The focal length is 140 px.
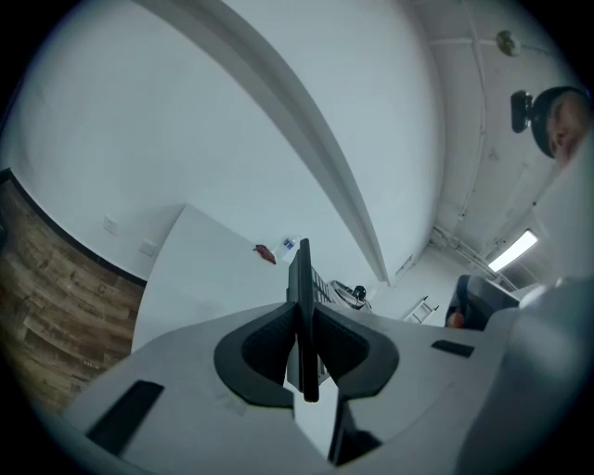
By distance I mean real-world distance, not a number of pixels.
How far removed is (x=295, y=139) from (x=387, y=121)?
21.52 inches

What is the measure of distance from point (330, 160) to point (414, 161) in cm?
79.0

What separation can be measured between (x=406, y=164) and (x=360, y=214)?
53.8 cm

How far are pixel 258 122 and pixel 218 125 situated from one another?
16.5 centimetres

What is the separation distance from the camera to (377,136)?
0.610 meters

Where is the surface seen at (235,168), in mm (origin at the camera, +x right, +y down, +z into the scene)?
(-279, -300, 556)

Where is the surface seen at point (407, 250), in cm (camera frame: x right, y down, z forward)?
(165.6, 22.7, 180.2)

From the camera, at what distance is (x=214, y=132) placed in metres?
0.436

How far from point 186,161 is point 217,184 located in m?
0.166

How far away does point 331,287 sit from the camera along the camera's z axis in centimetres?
138.8

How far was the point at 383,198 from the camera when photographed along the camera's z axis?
2.925ft

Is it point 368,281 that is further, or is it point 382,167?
point 368,281

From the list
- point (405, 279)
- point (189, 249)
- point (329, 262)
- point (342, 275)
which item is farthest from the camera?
point (405, 279)

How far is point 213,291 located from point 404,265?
2.819 meters

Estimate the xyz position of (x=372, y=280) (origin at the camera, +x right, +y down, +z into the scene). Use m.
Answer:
(1.212, 0.732, 2.079)

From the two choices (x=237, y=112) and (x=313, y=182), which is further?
(x=313, y=182)

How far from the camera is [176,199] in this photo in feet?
1.644

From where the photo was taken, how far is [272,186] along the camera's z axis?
26.71 inches

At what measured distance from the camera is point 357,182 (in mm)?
715

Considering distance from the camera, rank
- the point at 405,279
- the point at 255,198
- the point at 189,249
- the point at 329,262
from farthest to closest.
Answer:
the point at 405,279 → the point at 329,262 → the point at 255,198 → the point at 189,249

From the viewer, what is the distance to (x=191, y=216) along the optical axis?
20.10 inches

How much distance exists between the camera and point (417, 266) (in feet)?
7.982

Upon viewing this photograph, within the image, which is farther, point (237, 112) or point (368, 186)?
point (368, 186)
